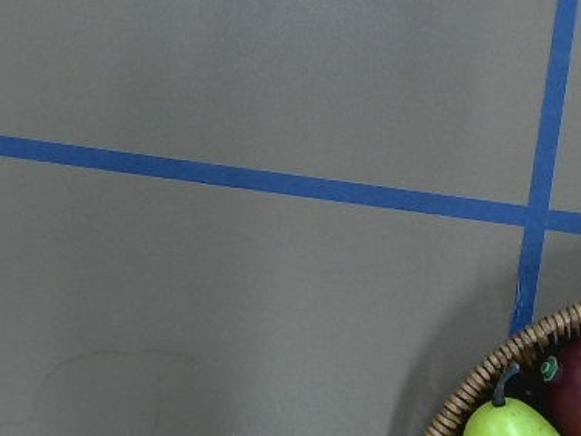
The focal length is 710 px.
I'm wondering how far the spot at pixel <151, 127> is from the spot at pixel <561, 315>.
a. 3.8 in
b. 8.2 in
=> b. 8.2 in
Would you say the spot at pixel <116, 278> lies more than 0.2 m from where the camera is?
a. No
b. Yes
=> b. Yes
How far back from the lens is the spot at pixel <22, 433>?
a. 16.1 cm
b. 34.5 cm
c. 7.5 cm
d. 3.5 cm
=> b. 34.5 cm
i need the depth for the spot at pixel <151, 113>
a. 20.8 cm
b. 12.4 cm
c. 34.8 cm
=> c. 34.8 cm
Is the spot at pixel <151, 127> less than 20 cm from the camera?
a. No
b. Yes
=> a. No
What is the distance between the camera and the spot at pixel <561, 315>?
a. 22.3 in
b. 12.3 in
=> b. 12.3 in
